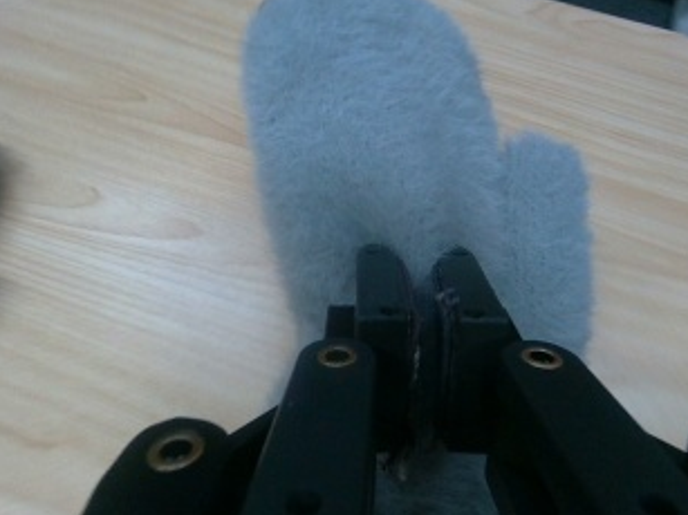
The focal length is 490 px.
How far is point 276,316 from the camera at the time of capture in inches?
7.58

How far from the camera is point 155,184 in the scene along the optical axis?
0.23 m

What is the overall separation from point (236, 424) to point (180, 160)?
0.13 metres

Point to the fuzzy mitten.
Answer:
(370,137)

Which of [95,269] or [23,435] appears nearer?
[23,435]

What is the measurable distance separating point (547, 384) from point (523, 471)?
0.042 ft

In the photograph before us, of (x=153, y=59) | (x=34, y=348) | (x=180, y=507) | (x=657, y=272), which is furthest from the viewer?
(x=153, y=59)

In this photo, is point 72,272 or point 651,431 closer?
point 651,431

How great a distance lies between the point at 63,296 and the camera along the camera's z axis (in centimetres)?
19.4

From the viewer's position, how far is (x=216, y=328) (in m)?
0.19

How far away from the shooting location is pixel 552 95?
0.877 ft

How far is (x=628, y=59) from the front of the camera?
28.8 cm

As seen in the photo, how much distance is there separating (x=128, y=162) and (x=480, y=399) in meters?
0.21

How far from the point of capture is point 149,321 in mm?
190

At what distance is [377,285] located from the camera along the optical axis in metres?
0.09

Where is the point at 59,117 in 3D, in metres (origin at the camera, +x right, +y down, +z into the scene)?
(-0.141, -0.069, 0.246)

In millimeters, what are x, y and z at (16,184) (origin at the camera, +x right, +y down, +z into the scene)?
(-147, -33, 223)

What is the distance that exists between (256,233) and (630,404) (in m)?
0.16
